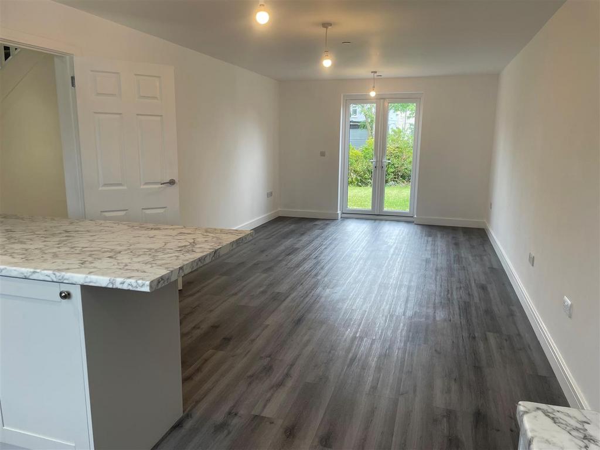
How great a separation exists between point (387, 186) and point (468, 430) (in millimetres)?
5798

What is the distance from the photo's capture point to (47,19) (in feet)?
10.1

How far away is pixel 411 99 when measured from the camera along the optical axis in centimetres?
711

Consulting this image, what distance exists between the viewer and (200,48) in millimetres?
4703

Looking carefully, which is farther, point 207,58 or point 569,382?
point 207,58

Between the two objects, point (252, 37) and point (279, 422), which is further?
point (252, 37)

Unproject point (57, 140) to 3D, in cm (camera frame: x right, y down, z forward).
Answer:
(-251, -87, 436)

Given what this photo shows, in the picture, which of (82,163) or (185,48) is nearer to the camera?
(82,163)

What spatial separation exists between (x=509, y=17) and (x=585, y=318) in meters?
2.48

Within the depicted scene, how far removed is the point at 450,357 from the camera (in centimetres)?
278

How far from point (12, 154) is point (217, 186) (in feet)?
7.29

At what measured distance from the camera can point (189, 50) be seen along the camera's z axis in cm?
472

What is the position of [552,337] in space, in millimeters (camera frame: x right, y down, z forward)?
(1654, 736, 2762)

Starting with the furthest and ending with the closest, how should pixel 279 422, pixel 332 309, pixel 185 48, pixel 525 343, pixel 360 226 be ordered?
pixel 360 226
pixel 185 48
pixel 332 309
pixel 525 343
pixel 279 422

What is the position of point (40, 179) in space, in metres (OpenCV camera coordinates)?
(-2.75, -0.48, 4.46)

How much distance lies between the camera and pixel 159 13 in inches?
133

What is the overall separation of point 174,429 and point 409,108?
21.1 ft

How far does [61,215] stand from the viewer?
14.9 ft

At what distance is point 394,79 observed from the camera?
6.92 m

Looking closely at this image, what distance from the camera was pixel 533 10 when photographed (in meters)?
3.21

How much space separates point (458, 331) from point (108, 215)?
2.97 m

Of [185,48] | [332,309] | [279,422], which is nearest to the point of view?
[279,422]

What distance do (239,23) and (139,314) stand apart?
2783 mm
